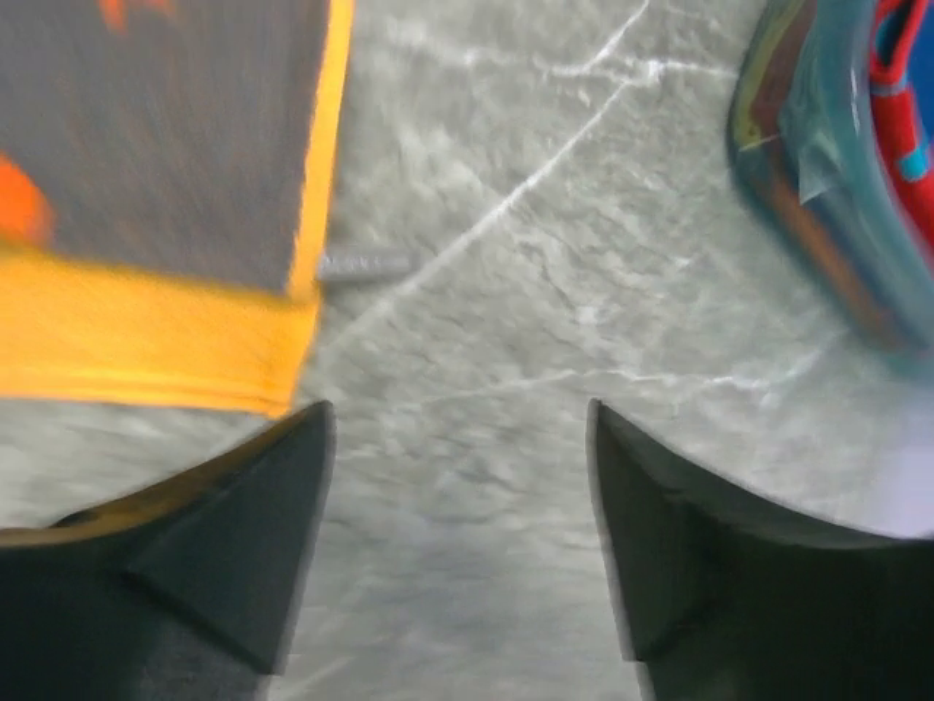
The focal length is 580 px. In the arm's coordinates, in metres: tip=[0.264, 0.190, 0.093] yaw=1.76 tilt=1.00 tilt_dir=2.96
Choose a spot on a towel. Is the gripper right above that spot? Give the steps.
Towel: pixel (170, 124)
Spot straight below the gripper: (362, 400)
Gap right in the image ~ -0.067 m
Gap up in the image ~ 0.084 m
Image right, in the arm's axes = (cos(yaw), sin(yaw)) = (cos(1.76), sin(1.76)) = (-0.188, 0.982)
Image up, in the arm's axes = (-sin(yaw), cos(yaw)) = (-0.982, -0.188)
Move = gap right * image right + gap up * image up = -0.067 * (-0.188, 0.982) + 0.084 * (-0.982, -0.188) = (-0.070, -0.082) m
Target = tip + move = (0.264, 0.190) + (-0.070, -0.082) = (0.194, 0.108) m
Length of the move = sqrt((-0.070)**2 + (-0.082)**2) = 0.108 m
Lined up (within 0.02 m)? 0.108 >= 0.02, so no
